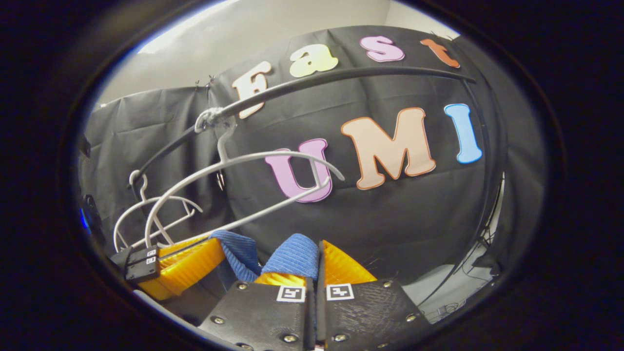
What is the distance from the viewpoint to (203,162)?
662mm

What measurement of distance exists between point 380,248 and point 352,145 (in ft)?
1.804

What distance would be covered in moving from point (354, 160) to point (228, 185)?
0.671m

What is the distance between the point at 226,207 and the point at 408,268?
1104mm

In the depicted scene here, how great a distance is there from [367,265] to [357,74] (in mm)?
878

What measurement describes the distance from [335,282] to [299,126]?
62.6 centimetres

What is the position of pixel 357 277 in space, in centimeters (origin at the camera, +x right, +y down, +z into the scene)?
(2.8, 7.1, 7.8)

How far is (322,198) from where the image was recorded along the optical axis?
2.135 feet

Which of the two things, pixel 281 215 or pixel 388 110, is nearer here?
pixel 388 110

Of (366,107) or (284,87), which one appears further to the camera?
(366,107)

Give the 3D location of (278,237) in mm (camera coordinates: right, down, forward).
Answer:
(-186, 352, 771)

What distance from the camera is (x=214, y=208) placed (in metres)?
0.701

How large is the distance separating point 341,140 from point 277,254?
54.1 centimetres

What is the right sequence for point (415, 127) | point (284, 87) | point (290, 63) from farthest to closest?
1. point (290, 63)
2. point (415, 127)
3. point (284, 87)

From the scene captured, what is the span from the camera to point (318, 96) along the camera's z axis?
0.556 meters

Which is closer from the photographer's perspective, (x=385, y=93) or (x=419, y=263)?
(x=385, y=93)

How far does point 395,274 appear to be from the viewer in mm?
651

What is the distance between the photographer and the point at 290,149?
2.106 ft

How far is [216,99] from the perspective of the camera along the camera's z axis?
2.215 feet

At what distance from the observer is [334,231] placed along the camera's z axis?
0.670 metres

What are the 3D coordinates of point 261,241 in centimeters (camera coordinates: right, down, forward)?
(-30.3, 41.1, 81.5)

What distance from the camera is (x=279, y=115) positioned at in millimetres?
621

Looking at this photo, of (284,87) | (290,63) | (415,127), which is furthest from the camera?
(290,63)
